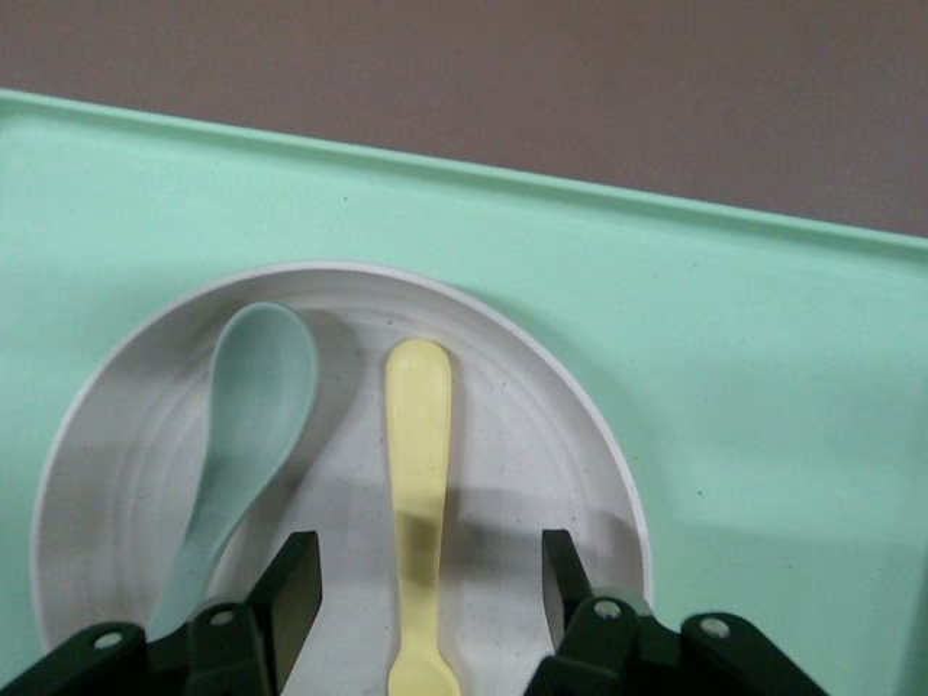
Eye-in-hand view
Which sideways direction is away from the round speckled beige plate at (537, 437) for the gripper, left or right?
left
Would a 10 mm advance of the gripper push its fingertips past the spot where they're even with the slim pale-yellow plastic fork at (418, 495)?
no
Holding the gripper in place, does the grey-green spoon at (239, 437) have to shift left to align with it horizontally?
no
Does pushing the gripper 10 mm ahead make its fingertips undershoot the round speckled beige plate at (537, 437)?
yes
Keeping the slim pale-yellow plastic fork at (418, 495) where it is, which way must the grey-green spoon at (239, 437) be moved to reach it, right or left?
right
